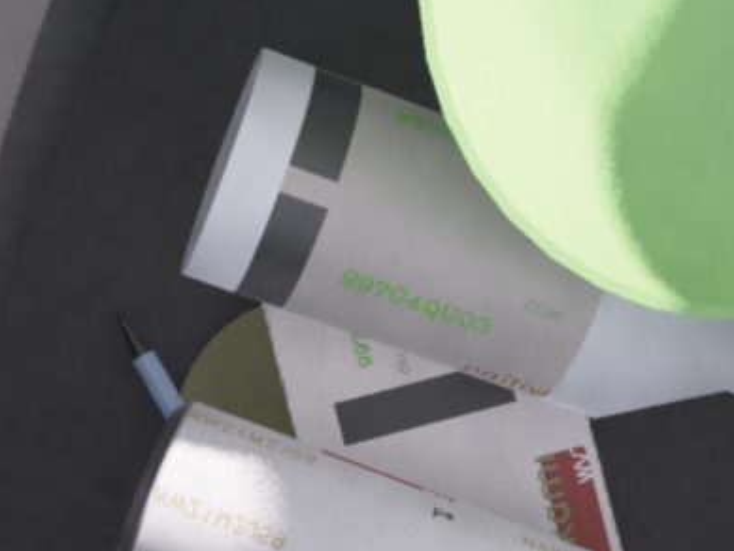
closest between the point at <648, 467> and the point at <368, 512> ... point at <368, 512>
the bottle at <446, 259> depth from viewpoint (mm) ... 505
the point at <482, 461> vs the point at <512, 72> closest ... point at <512, 72>
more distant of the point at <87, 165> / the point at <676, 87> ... point at <87, 165>
